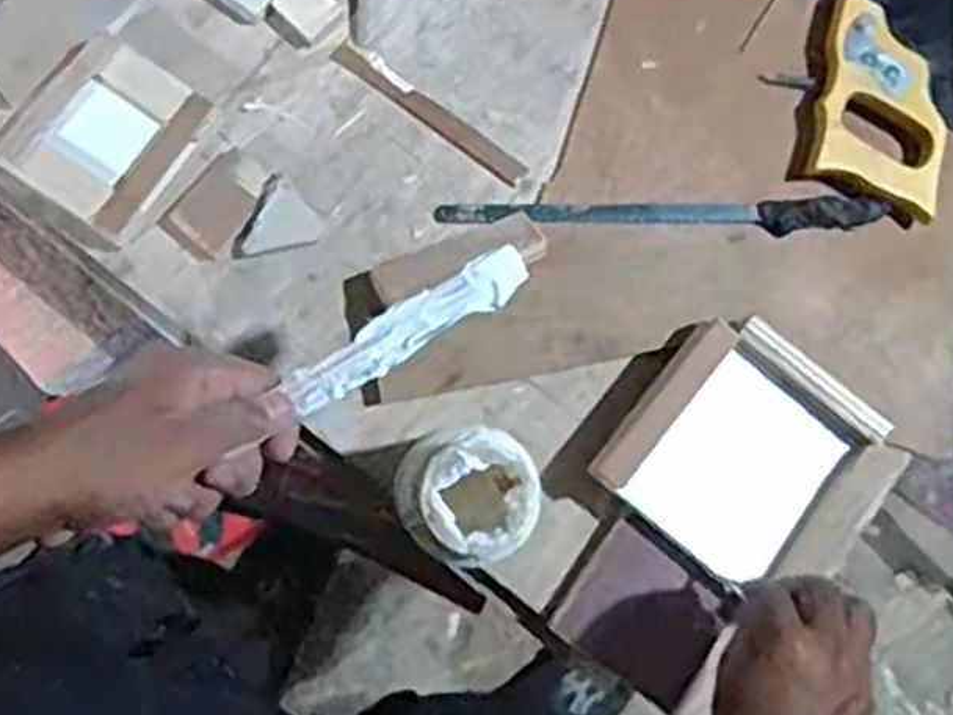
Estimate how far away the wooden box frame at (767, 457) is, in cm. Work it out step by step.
Endpoints: (652, 379), (855, 539)
True size: about 16.3 cm
Apparent size = sqrt((855 - 652)^2 + (539 - 379)^2) = 258 px
Focal length: about 1100 px
Depth = focal length * true size / apparent size = 1100 * 16.3 / 258 = 69.5 cm
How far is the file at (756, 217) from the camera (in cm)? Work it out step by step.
Endpoints: (435, 223), (890, 211)
True size: about 31.6 cm
Apparent size = sqrt((890 - 435)^2 + (223 - 211)^2) = 455 px
Depth = focal length * true size / apparent size = 1100 * 31.6 / 455 = 76.4 cm
